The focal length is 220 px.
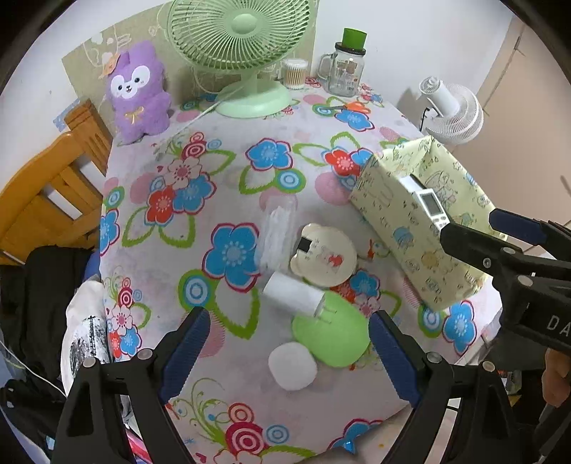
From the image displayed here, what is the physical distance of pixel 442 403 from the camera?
4.3 cm

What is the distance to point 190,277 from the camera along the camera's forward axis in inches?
10.04

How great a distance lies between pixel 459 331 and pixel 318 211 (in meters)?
0.29

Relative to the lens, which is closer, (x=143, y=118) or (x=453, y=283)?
(x=453, y=283)

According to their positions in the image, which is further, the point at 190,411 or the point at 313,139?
the point at 313,139

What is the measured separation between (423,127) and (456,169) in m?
0.59

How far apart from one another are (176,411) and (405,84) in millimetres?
1113

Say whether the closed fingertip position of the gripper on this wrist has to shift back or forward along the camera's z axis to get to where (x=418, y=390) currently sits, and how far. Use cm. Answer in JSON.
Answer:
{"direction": "back", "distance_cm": 7.7}

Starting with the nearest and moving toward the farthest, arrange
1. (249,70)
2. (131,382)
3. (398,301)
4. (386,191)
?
(131,382) → (386,191) → (398,301) → (249,70)

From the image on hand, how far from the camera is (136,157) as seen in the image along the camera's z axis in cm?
33.3

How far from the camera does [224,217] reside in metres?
0.29

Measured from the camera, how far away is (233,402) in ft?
0.66

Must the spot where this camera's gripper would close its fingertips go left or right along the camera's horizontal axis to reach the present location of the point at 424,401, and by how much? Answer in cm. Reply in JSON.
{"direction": "right", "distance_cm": 4.3}

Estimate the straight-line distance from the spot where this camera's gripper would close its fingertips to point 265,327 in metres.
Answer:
0.12

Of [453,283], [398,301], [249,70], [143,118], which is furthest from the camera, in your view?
[143,118]

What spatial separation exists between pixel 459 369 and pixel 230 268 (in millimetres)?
249

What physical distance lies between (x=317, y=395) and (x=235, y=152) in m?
0.38

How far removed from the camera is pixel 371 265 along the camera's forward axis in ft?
0.90

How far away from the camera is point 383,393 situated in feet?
0.69

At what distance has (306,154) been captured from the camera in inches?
13.46

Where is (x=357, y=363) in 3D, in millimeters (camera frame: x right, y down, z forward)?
(82, 136, 225)

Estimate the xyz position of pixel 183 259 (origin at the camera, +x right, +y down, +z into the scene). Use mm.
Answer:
(-135, 13, 263)

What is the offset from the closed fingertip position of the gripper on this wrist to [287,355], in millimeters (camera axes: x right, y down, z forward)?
(-1, 78, 83)

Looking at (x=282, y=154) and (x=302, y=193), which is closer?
(x=302, y=193)

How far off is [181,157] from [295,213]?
0.23 meters

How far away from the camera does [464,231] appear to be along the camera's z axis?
0.290 feet

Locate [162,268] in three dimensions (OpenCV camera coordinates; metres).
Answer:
(-0.166, 0.026, 0.256)
